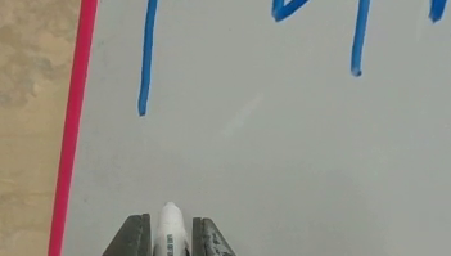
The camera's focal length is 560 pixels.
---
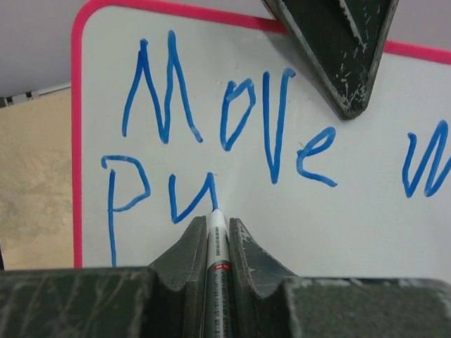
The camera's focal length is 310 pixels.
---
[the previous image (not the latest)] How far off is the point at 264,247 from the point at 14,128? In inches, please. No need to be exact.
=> 8 inches
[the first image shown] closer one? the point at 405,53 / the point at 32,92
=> the point at 405,53
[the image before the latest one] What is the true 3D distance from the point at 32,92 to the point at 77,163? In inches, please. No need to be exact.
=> 6 inches
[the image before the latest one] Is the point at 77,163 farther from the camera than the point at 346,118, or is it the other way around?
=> the point at 77,163
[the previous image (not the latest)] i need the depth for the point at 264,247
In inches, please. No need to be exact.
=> 8 inches
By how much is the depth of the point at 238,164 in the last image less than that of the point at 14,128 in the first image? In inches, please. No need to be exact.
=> 6 inches
